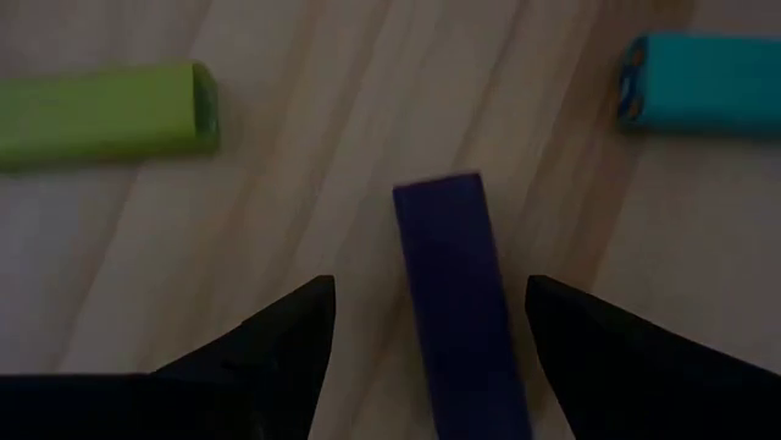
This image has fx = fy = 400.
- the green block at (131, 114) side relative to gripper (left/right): left
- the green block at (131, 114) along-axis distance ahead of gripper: 0.6 inches
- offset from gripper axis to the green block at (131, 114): left: 3.2 inches / up: 1.8 inches
